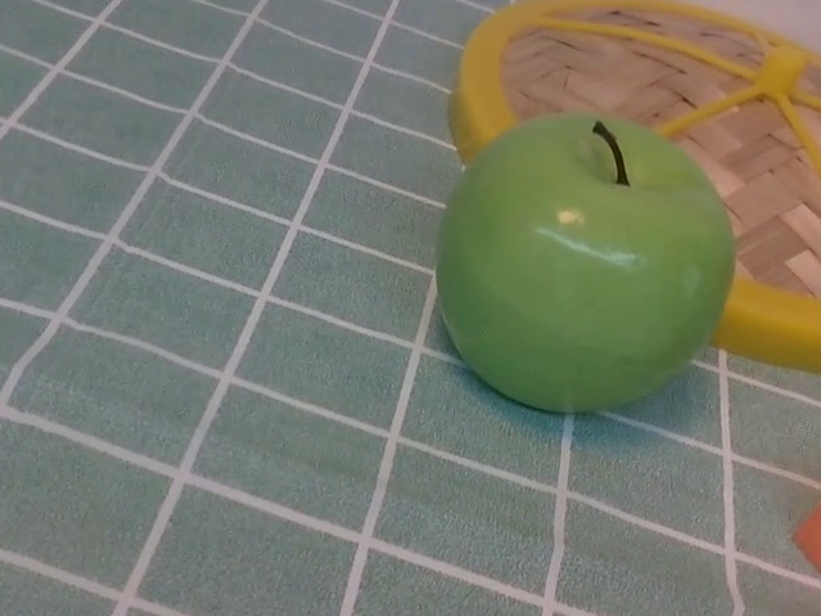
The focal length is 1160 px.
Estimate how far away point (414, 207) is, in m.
0.393
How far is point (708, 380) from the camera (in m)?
0.369
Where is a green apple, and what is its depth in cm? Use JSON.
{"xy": [586, 226], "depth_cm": 29.4}
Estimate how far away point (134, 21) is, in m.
0.430
